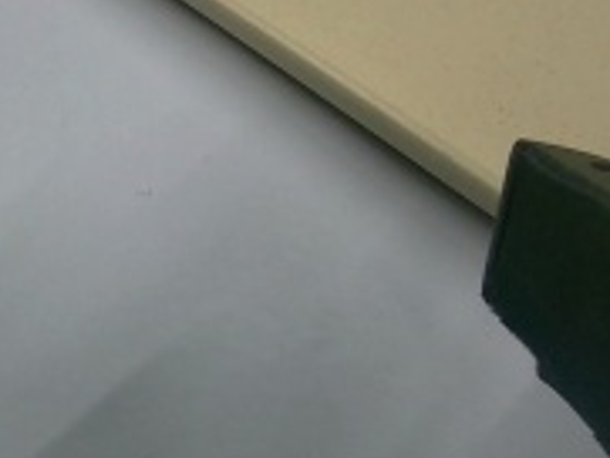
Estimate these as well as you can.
> Depth check: is the surface at (510, 257) in front of the surface at (170, 35) from the camera's point of view? (yes/no)
Yes
> Could you estimate how far the surface at (89, 173) is from the camera? Answer in centimeters. Round it. Tell me briefly.
Estimated at 15 centimeters.
> How far from the camera would you say the surface at (234, 399) is? Answer in centimeters. Round it. Tell me briefly.
Depth: 13 centimeters.
> How far away does the surface at (358, 432) sit from the point where this was shot? Answer in centimeters. Round it. Tell me briefly.
It's about 12 centimeters away.
